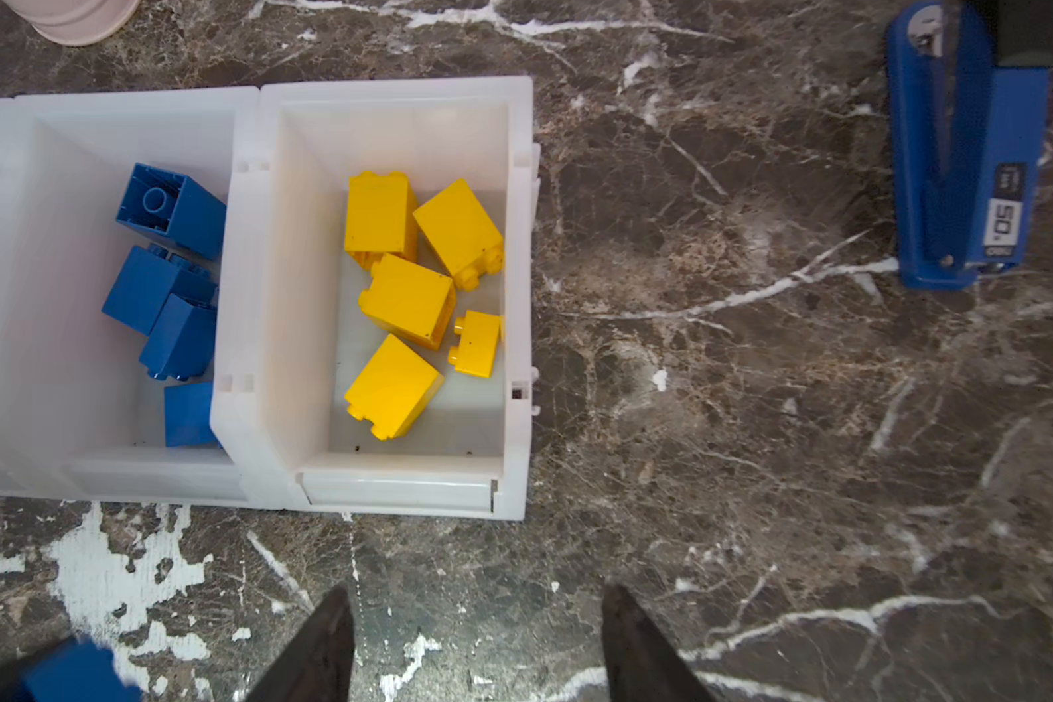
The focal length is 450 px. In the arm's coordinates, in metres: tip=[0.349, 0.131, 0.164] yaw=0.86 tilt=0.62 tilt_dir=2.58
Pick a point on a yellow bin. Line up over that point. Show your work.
Yellow bin: pixel (392, 482)
Spot straight below the gripper: (495, 510)
Offset right in the picture ≈ -0.047 m
Offset up in the picture ≈ 0.013 m
Picture right, in the arm's axes = (cos(yaw), sin(yaw)) = (cos(0.86), sin(0.86)) = (0.652, 0.758)
Picture up, in the arm's axes = (-sin(yaw), cos(yaw)) = (-0.758, 0.652)
Move = offset right × picture right + offset up × picture up = -0.047 × (0.652, 0.758) + 0.013 × (-0.758, 0.652) = (-0.040, -0.027) m
Target = tip + move = (0.349, 0.131) + (-0.040, -0.027) = (0.309, 0.104) m
Length of the move = √((-0.040)² + (-0.027)²) = 0.048 m
Lined up before moving (within 0.02 m)? 0.048 ≥ 0.02, so no
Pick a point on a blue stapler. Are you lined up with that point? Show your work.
Blue stapler: pixel (964, 164)
Spot straight below the gripper: (495, 510)
Offset right in the picture ≈ 0.226 m
Offset up in the picture ≈ 0.151 m
Picture right, in the arm's axes = (cos(yaw), sin(yaw)) = (cos(0.86), sin(0.86)) = (0.652, 0.758)
Picture up, in the arm's axes = (-sin(yaw), cos(yaw)) = (-0.758, 0.652)
Move = offset right × picture right + offset up × picture up = 0.226 × (0.652, 0.758) + 0.151 × (-0.758, 0.652) = (0.033, 0.270) m
Target = tip + move = (0.349, 0.131) + (0.033, 0.270) = (0.382, 0.401) m
Length of the move = √(0.033² + 0.270²) = 0.272 m
Lined up (within 0.02 m)? 0.272 ≥ 0.02, so no
